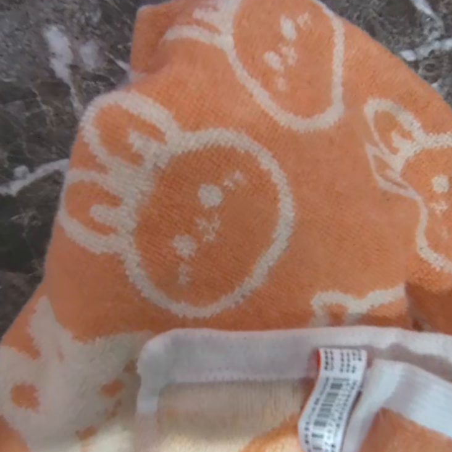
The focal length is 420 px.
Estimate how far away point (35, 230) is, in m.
0.136
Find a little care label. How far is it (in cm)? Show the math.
Position in the image: (334, 408)
Edges: (308, 401), (352, 412)
Span in the image = √((352 − 308)² + (412 − 401)²) = 45 px
Physical span ≈ 1.4 cm
Depth = focal length × physical span / span in the image = 420 × 1.4 / 45 = 13.1 cm
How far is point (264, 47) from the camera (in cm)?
11.7
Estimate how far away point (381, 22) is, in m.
0.156
